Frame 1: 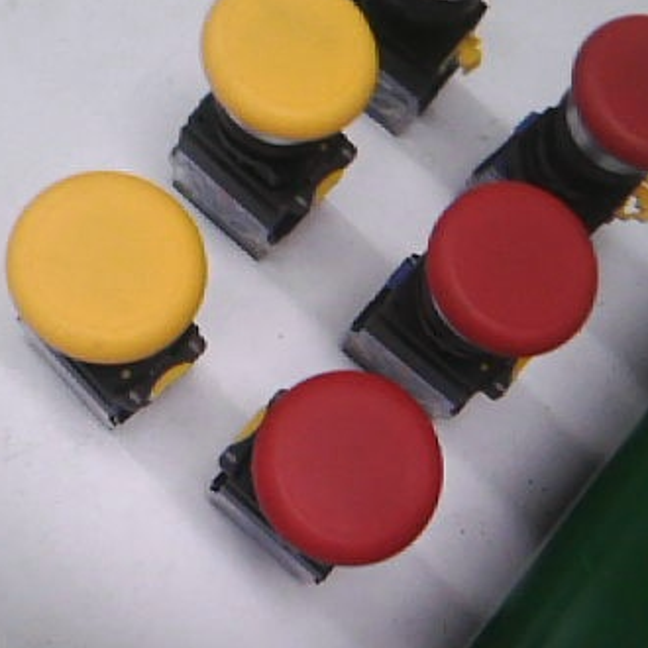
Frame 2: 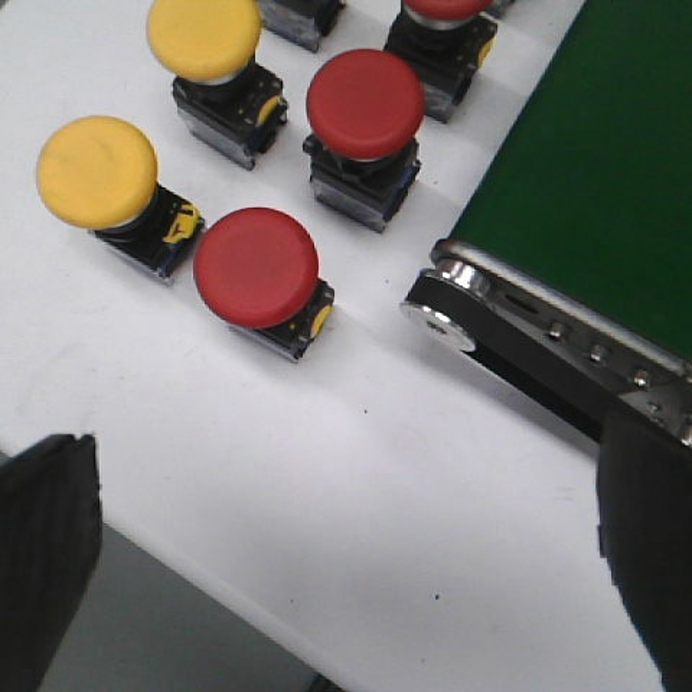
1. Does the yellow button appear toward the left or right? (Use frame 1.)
left
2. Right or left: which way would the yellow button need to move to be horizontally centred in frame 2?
right
